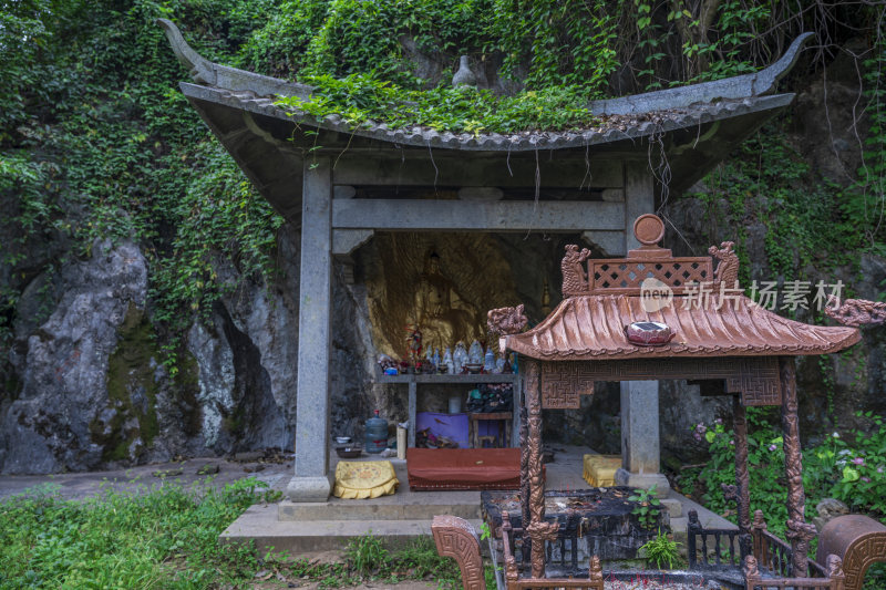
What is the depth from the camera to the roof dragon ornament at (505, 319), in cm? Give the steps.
Opposite edges: (486, 324), (527, 317)
True span across the view ≈ 28.9 cm
Span in pixels = √((527 − 486)² + (324 − 317)²) = 42 px
Focal length ≈ 550 px
Distance from the camera = focal length × true span / span in pixels = 550 × 28.9 / 42 = 378.5 cm
